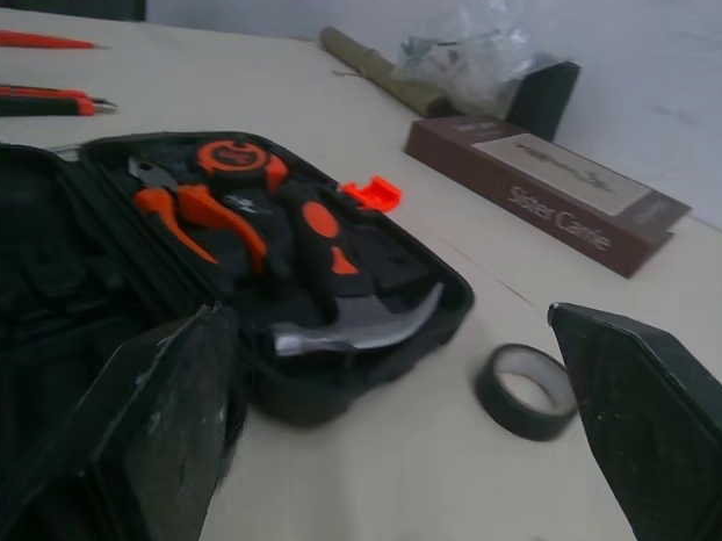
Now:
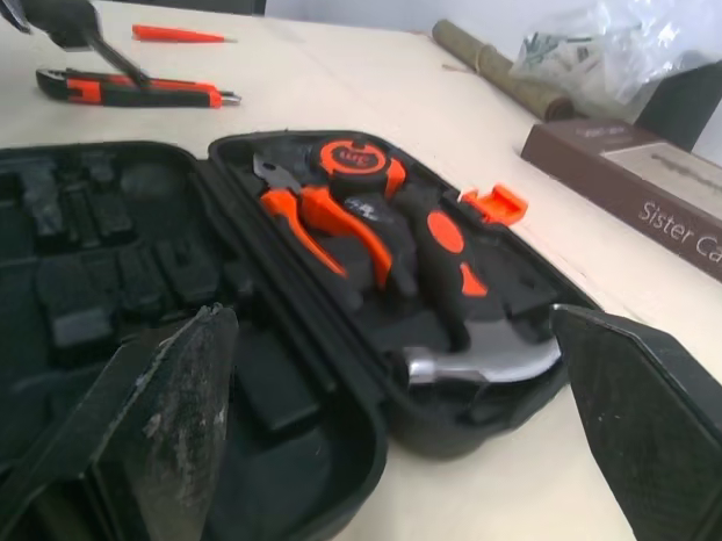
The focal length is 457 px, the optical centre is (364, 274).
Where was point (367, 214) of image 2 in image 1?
[245, 207]
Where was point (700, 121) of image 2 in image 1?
[556, 114]
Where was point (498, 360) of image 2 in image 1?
[366, 330]
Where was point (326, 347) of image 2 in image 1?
hidden
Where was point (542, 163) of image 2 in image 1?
[422, 156]
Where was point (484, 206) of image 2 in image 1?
[362, 195]
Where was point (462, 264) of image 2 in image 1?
[334, 246]
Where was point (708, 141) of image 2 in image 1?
[570, 132]
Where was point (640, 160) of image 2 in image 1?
[506, 149]
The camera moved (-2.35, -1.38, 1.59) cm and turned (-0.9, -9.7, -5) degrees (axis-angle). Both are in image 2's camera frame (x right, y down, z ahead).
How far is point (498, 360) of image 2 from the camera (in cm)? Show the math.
Match in image 1: (366, 330)
Lens distortion: small
Corrected for the turn = (366, 330) rotated by (0.9, 9.7, 5) degrees = (439, 327)
Disparity in x = 439 - 498 = -59 px
Pixels from centre = 439 - 364 = 75 px
Depth = (focal length * move right - pixels from centre * move ahead) / disparity = (457 * (-2.35) - 75 * 1.59) / (-59) = (-1073.95 - 119.25) / (-59) = -1193.2 / (-59) = 20.2 cm
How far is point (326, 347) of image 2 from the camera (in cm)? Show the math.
Match in image 1: hidden, so can't triangulate
Depth by eye ≈ 18.1 cm
